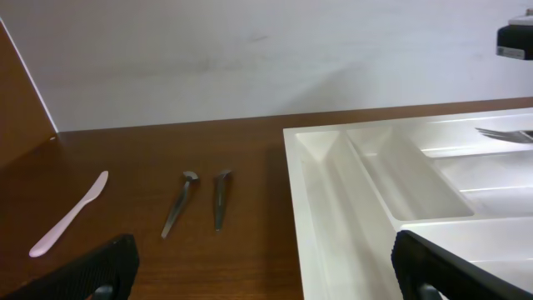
Query: gap between jaw tips and the long shiny metal handle at <180, 202>?
(a) 63.3 centimetres
(b) 15.7 centimetres
(c) 7.8 centimetres
(d) 31.5 centimetres
Result: d
